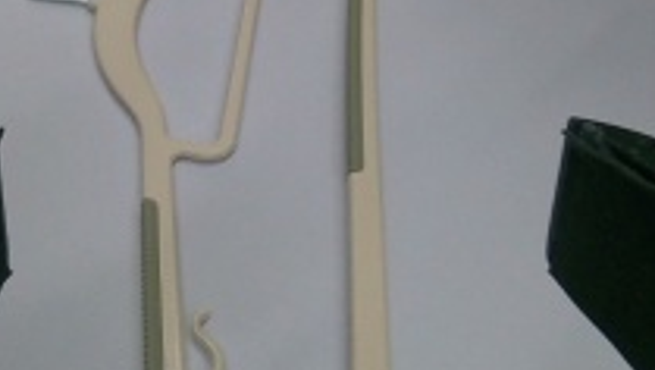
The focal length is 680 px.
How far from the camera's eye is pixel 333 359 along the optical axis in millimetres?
220

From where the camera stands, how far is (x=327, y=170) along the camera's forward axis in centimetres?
26.4

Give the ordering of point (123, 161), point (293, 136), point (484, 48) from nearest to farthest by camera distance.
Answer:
point (123, 161) < point (293, 136) < point (484, 48)

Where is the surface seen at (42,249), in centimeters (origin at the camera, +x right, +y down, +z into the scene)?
(-9.5, 2.2, 21.8)

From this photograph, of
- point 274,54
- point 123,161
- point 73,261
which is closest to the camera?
point 73,261

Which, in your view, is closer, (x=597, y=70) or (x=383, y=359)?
(x=383, y=359)

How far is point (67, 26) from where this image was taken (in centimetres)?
28.0

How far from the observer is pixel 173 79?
27.4 centimetres

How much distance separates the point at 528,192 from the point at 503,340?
0.213 ft

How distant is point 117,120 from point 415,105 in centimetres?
12.4

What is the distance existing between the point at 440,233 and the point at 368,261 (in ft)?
0.104

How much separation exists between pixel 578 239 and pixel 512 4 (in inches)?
10.89

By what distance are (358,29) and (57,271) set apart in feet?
0.567

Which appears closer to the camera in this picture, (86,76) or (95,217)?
(95,217)

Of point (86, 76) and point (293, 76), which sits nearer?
point (86, 76)

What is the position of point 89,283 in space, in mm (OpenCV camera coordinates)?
(-77, 32, 215)

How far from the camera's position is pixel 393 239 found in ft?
0.826

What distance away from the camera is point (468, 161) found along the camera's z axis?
28.1 centimetres

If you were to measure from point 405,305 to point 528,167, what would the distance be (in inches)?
3.37

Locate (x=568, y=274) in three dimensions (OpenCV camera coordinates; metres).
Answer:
(0.031, 0.012, 0.099)

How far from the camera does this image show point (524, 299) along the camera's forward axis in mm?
249

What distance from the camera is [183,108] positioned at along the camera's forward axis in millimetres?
266

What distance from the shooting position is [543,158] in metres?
0.291
